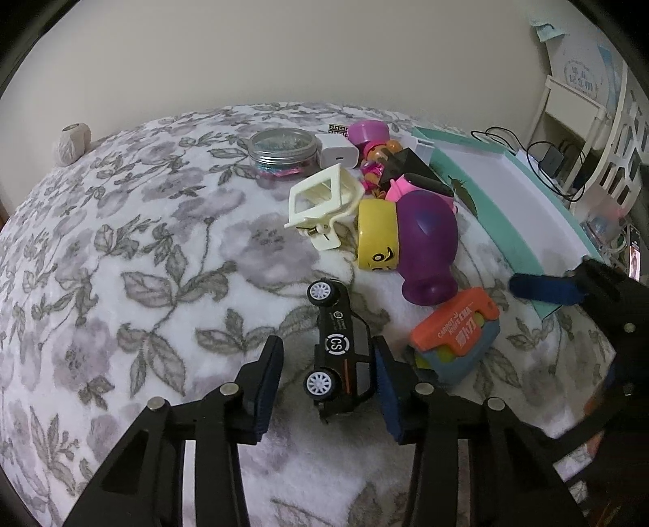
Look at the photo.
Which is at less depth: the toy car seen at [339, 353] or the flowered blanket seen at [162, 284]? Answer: The toy car
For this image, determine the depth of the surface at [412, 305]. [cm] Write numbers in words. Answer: Fifteen centimetres
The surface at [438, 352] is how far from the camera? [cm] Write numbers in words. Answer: Twelve centimetres
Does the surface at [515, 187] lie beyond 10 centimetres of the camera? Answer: Yes
